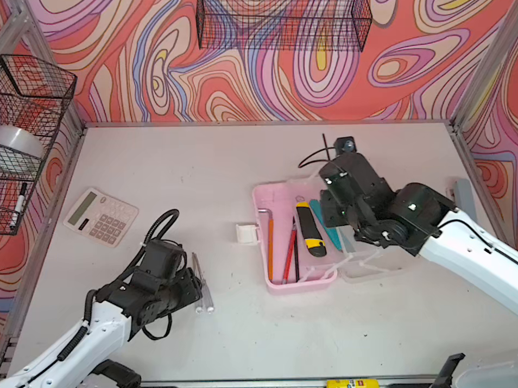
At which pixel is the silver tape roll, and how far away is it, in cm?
(11, 141), 75.0 cm
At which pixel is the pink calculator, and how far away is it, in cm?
(98, 215), 99.9 cm
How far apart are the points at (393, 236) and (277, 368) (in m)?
0.454
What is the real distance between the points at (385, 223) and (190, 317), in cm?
53.2
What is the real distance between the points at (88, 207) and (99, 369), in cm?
45.1
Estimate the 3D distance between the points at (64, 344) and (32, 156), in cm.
36.3
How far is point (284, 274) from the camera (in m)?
0.913
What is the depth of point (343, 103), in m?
1.234
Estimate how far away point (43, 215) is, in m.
1.077
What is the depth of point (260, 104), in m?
1.240
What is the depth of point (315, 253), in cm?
86.4
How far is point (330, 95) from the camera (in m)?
1.216
